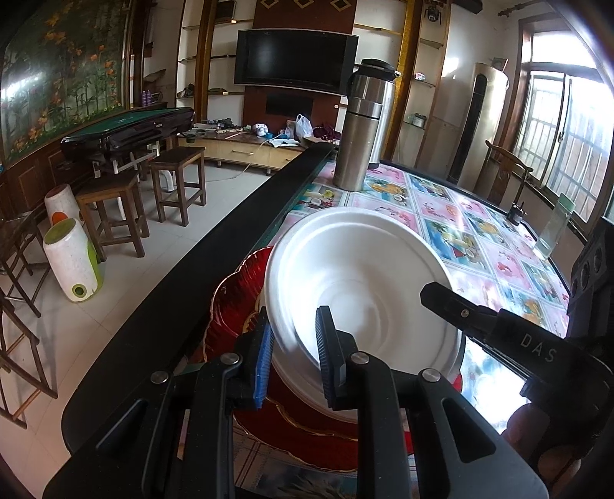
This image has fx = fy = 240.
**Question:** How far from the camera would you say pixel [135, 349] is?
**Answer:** About 6 inches from the camera.

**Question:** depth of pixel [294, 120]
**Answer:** Approximately 90 inches.

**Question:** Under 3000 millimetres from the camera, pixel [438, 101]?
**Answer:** Yes

